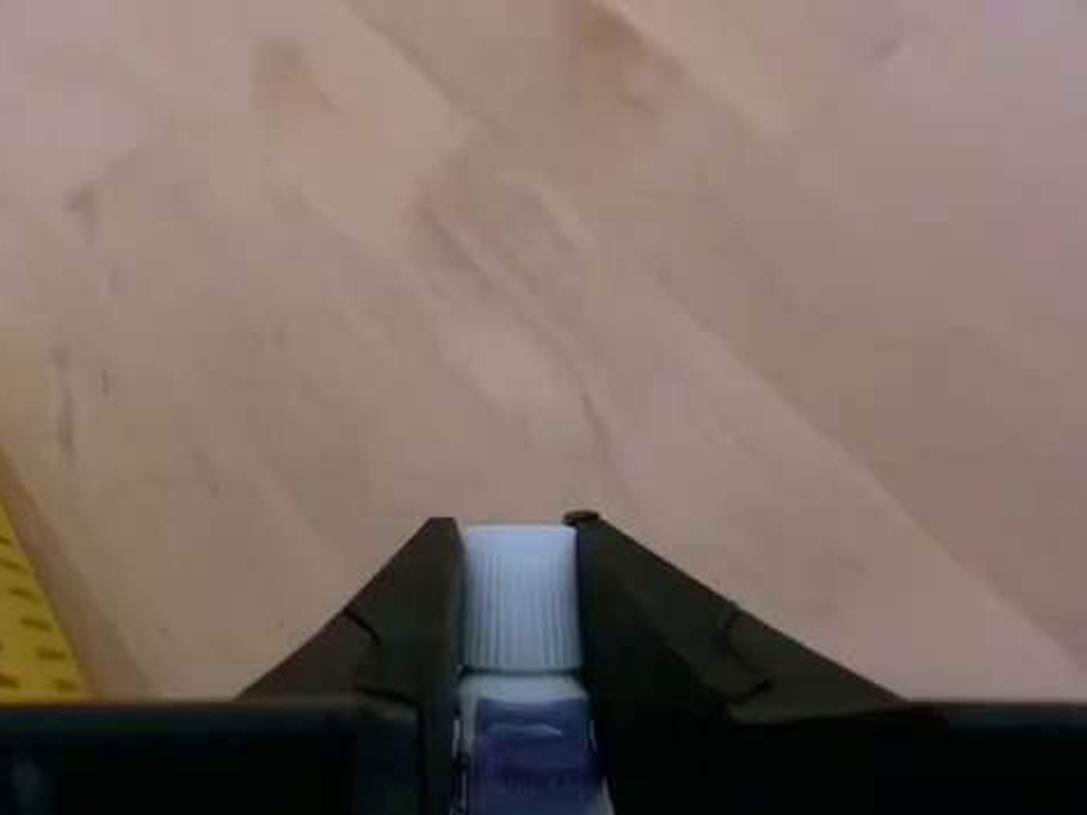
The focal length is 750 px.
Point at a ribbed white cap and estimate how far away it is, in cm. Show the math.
Location: (518, 587)
Opposite edges: (521, 525), (521, 673)
Span in pixels = 673 - 525 = 148 px
True span: about 1.9 cm
Depth = focal length * true span / span in pixels = 750 * 1.9 / 148 = 9.6 cm
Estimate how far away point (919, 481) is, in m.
0.145
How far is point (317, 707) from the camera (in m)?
0.035
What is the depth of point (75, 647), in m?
0.156
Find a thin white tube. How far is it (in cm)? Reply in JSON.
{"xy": [518, 636], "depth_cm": 8.8}
